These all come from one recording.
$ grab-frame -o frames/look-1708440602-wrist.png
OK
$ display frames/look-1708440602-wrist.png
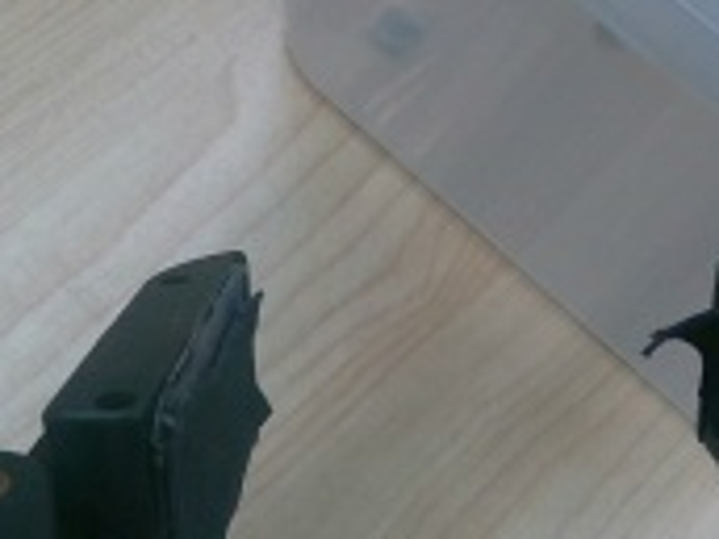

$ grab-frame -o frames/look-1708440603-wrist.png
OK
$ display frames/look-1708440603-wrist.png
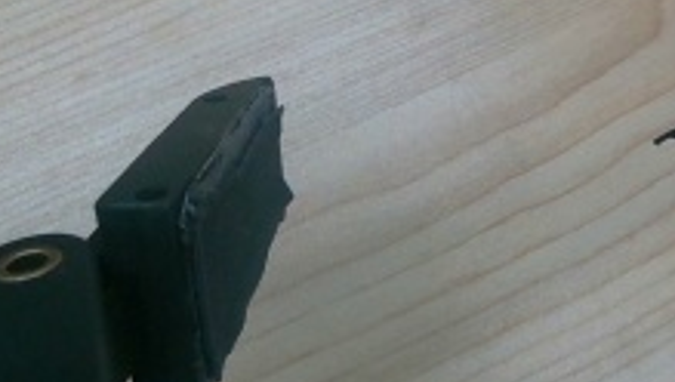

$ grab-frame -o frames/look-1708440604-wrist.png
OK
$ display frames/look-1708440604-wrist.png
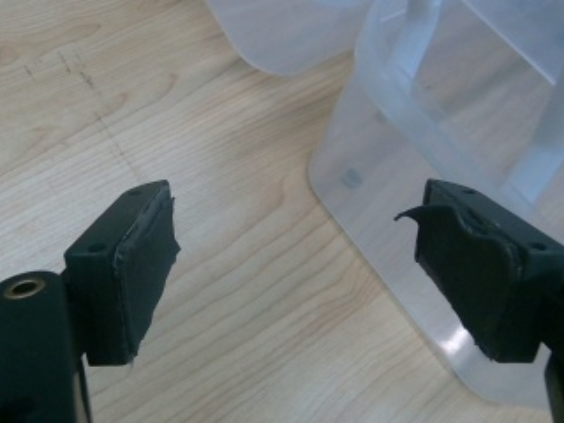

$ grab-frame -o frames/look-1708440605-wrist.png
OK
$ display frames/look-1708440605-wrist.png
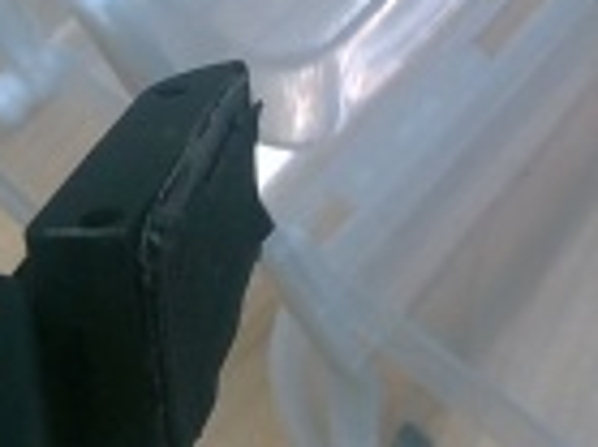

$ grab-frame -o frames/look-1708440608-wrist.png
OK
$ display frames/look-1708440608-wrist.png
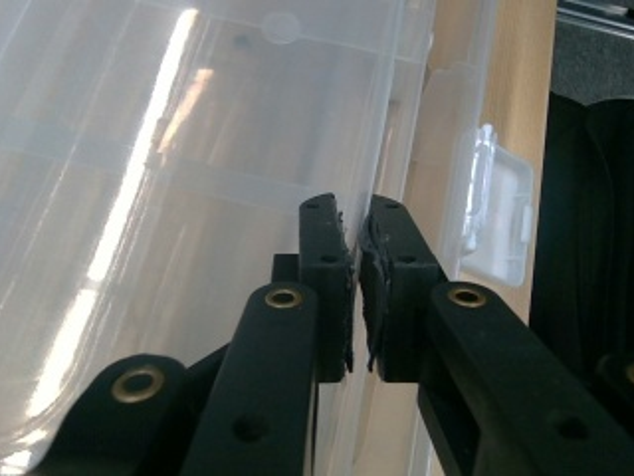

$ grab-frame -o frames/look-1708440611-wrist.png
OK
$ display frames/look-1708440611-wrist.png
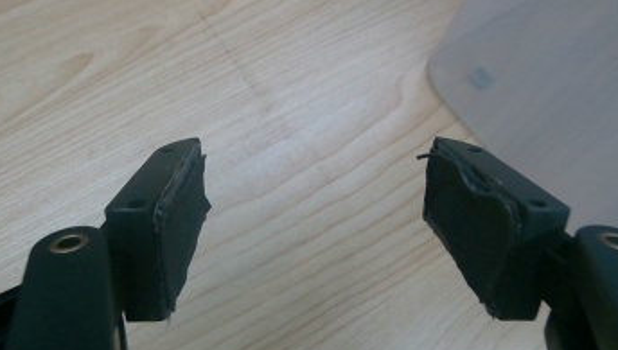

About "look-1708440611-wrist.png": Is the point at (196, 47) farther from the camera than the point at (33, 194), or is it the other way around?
the point at (196, 47)

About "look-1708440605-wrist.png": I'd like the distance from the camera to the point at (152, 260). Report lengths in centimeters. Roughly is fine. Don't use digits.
eight centimetres

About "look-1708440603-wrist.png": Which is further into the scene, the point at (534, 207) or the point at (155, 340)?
the point at (534, 207)

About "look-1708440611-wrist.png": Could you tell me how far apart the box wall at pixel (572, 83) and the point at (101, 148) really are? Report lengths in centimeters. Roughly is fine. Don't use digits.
twenty centimetres

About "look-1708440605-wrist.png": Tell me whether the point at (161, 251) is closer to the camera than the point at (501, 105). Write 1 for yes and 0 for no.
1

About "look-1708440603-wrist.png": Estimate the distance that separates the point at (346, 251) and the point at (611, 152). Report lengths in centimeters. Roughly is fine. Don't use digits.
seven centimetres

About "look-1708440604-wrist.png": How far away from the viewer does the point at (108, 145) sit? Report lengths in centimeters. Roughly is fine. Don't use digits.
twenty-one centimetres

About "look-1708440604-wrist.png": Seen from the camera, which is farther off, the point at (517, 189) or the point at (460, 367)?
the point at (460, 367)

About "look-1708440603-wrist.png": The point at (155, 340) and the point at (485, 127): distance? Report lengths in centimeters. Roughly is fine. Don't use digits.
eleven centimetres

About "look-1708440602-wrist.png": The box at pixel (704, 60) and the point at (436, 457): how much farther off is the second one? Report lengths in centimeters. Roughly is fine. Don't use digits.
seven centimetres

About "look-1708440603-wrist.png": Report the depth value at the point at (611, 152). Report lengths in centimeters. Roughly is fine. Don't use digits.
seventeen centimetres

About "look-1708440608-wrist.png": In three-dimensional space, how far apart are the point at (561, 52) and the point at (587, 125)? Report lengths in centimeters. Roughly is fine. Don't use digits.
eighty-three centimetres

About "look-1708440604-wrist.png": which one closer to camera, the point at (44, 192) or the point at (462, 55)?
the point at (44, 192)

